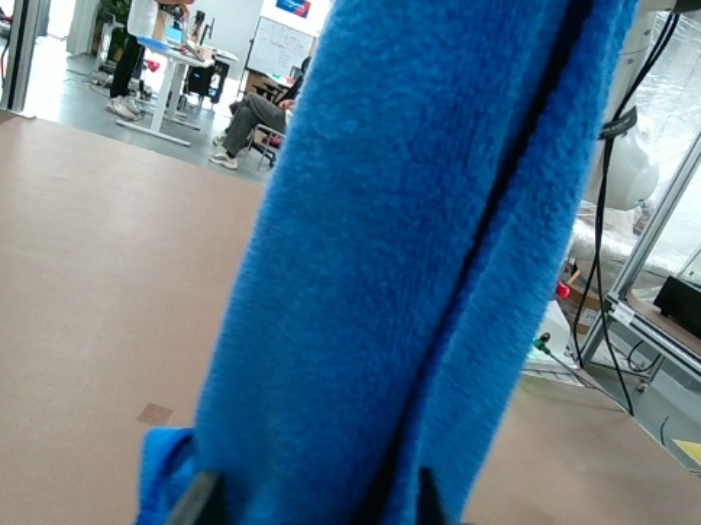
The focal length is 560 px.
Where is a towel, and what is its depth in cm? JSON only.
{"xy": [391, 295], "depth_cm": 12.5}
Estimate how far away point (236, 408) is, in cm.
14.2
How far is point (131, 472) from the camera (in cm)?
43.8
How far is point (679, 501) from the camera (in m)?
0.708
